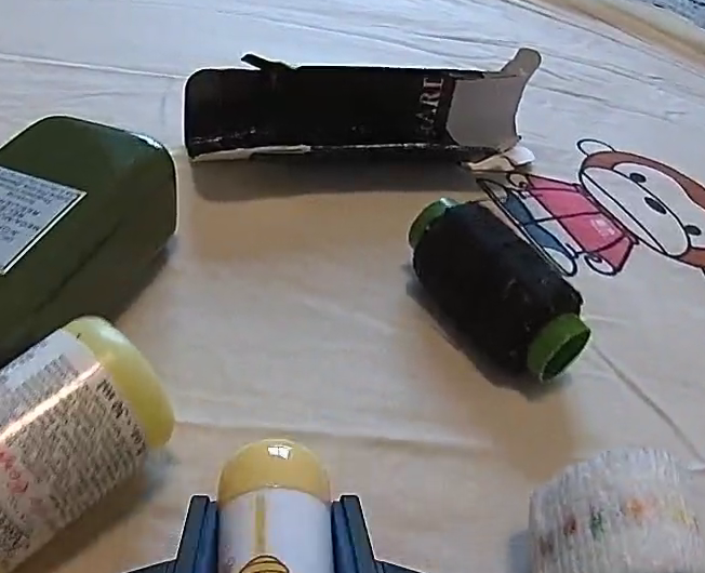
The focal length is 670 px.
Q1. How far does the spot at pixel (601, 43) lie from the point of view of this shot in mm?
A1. I'd estimate 395 millimeters.

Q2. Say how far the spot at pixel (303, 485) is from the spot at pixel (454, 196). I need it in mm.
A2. That's roughly 139 millimeters.

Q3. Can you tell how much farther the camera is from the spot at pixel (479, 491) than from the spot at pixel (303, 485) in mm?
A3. Roughly 28 millimeters.

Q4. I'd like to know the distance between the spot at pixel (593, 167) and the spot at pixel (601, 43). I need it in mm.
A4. Just about 182 millimeters.

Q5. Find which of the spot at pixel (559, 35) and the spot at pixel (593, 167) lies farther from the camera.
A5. The spot at pixel (559, 35) is the more distant one.

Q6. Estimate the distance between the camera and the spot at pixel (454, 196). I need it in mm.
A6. It's about 225 millimeters away.

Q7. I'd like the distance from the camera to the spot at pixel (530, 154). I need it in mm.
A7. Its depth is about 255 millimeters.

